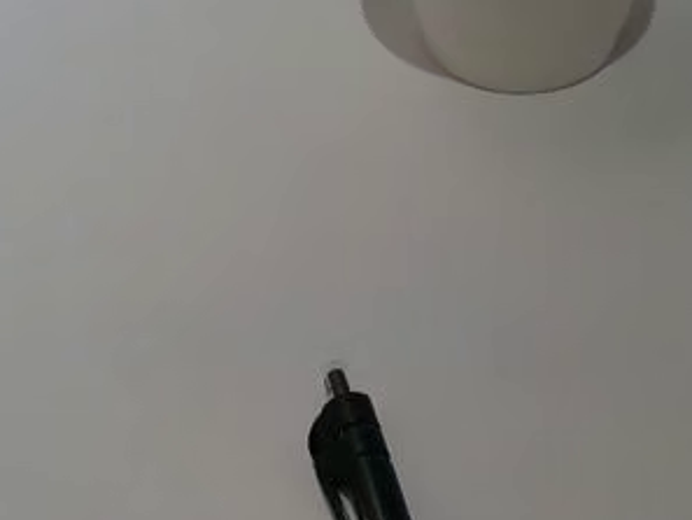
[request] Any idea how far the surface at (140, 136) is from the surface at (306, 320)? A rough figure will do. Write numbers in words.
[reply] three inches
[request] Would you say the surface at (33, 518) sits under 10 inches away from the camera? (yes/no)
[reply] yes
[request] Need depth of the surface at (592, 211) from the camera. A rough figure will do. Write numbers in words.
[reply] nine inches
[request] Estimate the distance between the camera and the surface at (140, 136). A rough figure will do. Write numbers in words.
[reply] eleven inches
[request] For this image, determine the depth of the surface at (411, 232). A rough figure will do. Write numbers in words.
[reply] nine inches
